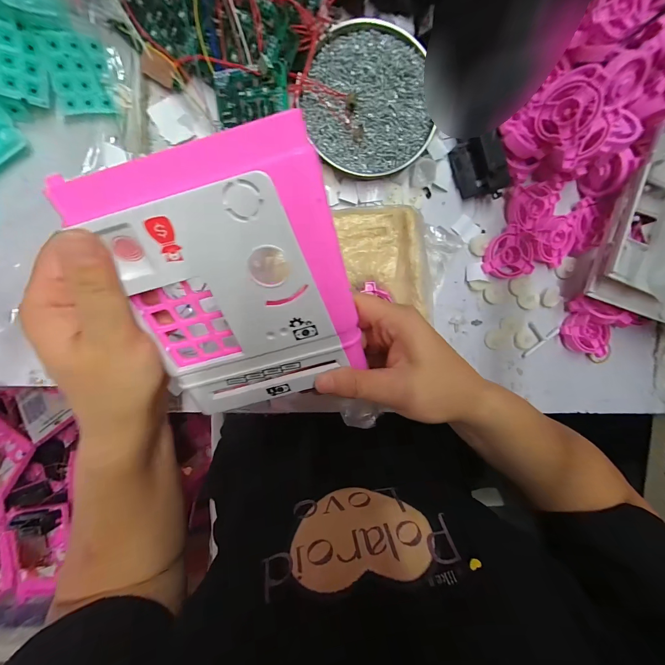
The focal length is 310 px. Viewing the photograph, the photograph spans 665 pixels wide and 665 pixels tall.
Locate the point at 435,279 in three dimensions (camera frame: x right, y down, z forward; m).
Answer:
(0.111, -0.058, 0.334)

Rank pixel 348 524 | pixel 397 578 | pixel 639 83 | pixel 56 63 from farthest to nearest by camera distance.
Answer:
pixel 639 83
pixel 56 63
pixel 348 524
pixel 397 578

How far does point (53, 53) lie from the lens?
26.2 cm

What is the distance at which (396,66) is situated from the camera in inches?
11.71

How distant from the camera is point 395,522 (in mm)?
233

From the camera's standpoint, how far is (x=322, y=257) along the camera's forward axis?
0.17 m

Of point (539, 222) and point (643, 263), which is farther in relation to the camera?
point (539, 222)

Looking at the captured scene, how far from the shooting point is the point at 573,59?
31.1 centimetres

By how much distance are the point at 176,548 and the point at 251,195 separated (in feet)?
1.06

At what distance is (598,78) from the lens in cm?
26.4

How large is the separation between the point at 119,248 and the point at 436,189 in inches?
11.92

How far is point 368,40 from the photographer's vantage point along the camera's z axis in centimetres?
29.3

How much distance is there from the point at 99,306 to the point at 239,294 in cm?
6.8

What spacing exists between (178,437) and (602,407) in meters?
0.79

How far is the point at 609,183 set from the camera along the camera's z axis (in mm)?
313

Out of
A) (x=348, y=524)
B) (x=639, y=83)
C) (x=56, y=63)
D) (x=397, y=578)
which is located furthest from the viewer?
(x=639, y=83)

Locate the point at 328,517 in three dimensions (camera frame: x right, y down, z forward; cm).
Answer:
(-0.3, 14.5, 24.3)

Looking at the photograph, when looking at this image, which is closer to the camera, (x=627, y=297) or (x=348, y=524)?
(x=348, y=524)

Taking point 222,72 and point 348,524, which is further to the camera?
point 222,72

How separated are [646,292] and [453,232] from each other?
18.2 cm

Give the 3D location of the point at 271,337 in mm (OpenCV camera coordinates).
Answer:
(-38, 3, 193)

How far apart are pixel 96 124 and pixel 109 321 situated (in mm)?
255

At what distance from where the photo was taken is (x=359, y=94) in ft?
1.00
